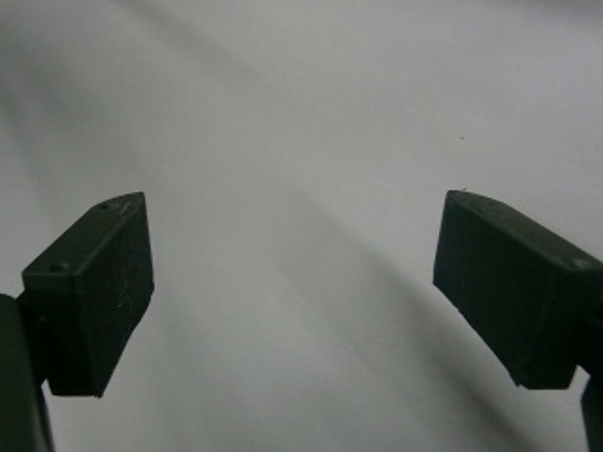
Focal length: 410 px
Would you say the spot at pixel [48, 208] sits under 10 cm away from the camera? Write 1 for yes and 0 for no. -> 0
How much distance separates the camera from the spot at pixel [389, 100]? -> 17.4 cm
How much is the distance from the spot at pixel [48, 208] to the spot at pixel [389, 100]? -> 17.5 cm
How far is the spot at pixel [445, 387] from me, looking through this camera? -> 11.9 cm
